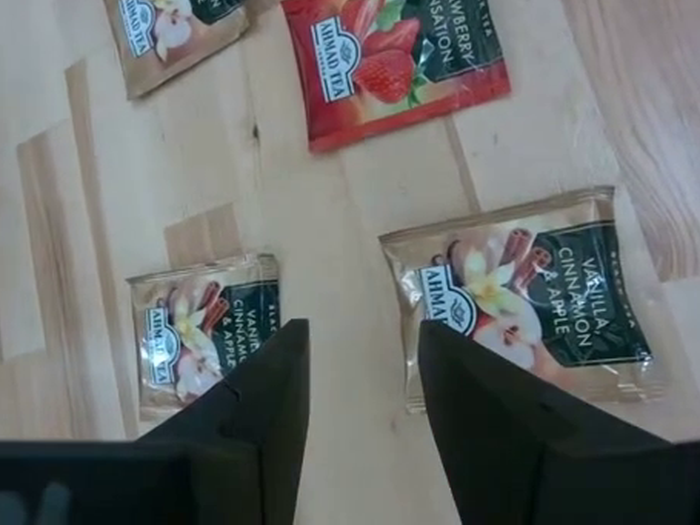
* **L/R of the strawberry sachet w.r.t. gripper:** right
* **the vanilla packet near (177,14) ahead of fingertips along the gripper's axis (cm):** 15.3
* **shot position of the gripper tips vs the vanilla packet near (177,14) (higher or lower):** lower
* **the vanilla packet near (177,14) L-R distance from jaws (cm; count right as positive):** -7.5
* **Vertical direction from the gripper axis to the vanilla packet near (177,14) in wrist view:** up
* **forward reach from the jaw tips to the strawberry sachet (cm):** 10.1
